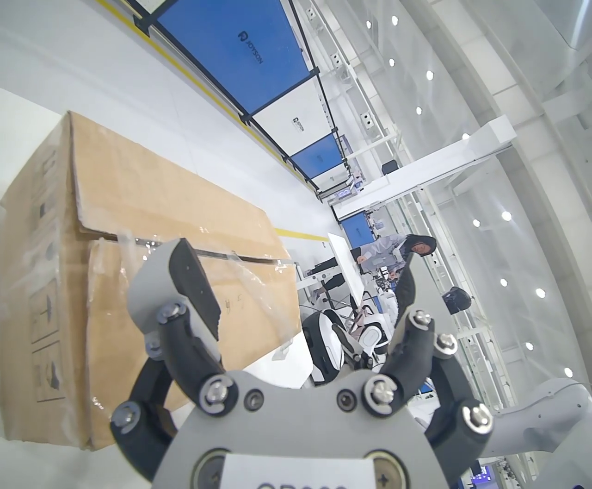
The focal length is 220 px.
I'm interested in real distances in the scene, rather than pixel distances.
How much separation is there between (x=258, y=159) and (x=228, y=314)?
3.097 meters

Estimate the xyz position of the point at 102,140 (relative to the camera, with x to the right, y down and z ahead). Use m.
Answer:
(-0.168, -0.088, 0.176)

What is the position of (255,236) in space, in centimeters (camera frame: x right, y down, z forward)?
(-7.4, -1.3, 35.4)

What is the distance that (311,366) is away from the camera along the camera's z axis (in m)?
0.715

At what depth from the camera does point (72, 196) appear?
0.142 meters

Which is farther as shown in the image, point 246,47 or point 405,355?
point 246,47

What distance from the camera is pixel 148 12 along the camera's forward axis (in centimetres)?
154.9

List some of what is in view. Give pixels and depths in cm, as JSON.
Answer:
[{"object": "tape", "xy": [273, 306], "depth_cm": 32.3}, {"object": "box", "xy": [139, 222], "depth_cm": 17.7}]

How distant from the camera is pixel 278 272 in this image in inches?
14.42

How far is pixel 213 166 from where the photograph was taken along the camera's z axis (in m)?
1.875

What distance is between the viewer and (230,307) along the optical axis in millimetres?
244

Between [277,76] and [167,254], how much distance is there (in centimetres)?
321.2

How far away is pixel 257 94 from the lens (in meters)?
2.719

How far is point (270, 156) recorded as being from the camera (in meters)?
3.609

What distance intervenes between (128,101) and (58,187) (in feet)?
5.335

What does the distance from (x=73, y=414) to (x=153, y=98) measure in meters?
1.974

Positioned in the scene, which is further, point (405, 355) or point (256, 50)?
point (256, 50)
